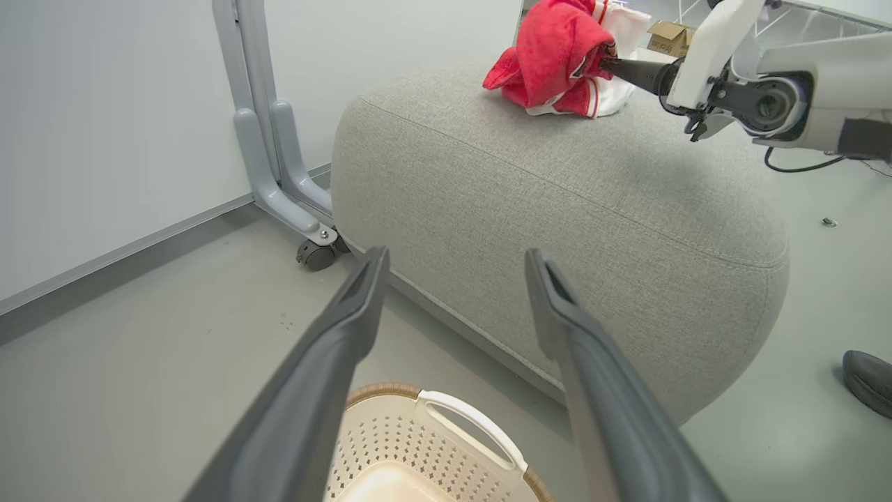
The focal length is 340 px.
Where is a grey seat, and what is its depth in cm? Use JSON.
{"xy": [557, 209], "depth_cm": 32.8}
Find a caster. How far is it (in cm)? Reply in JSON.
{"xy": [317, 256], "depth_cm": 61.8}
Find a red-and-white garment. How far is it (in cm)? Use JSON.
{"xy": [550, 56], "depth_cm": 32.9}
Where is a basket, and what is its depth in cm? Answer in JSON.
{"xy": [376, 445], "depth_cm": 37.6}
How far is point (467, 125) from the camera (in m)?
0.385
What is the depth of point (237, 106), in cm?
56.7
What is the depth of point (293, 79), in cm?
62.6
